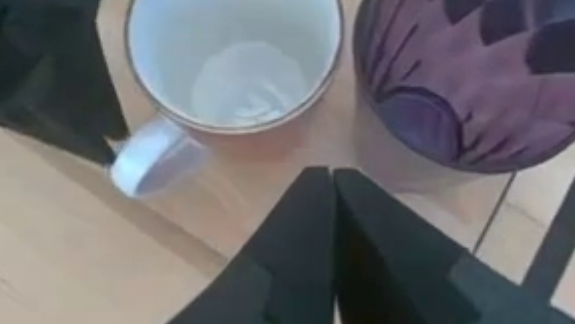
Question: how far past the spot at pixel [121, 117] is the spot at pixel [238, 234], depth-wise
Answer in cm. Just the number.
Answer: 7.6

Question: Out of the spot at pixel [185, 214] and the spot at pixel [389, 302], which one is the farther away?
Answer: spot at pixel [185, 214]

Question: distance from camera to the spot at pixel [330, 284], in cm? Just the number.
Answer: 6.9

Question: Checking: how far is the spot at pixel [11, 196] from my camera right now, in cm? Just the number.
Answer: 42.4

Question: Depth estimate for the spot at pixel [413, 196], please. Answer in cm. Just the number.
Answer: 37.6

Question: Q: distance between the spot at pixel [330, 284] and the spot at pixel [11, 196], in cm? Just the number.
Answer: 40.0

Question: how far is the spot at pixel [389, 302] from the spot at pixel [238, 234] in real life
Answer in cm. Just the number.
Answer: 30.5

